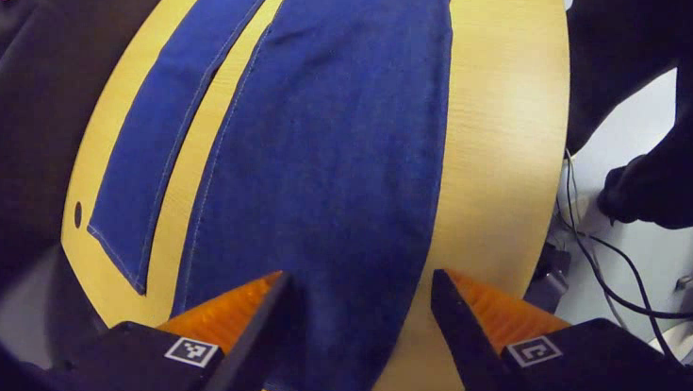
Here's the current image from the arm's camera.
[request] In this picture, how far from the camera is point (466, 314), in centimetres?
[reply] Roughly 10.1 centimetres.
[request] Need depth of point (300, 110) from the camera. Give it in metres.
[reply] I'd say 0.204 metres.
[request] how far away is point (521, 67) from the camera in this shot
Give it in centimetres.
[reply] Close to 14.5 centimetres.
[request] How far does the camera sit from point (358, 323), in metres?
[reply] About 0.160 metres.
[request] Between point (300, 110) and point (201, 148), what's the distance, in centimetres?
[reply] Approximately 11.0 centimetres.
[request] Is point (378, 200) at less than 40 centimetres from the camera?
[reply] Yes
